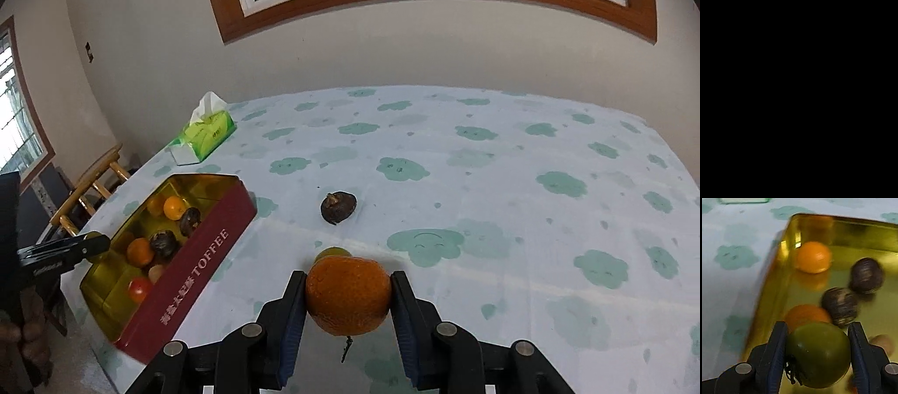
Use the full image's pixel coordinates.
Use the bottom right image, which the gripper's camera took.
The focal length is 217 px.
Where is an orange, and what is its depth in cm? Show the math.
Position in the image: (814, 256)
Edges: (794, 258), (831, 258)
Span in the image = 831 − 794 = 37 px
True span ≈ 4.1 cm
Distance from the camera = focal length × true span ÷ span in the image = 217 × 4.1 ÷ 37 = 24.0 cm
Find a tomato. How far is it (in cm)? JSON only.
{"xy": [818, 356], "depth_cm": 9.8}
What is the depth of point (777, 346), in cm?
9.2
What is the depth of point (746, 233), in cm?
30.2
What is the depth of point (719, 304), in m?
0.222
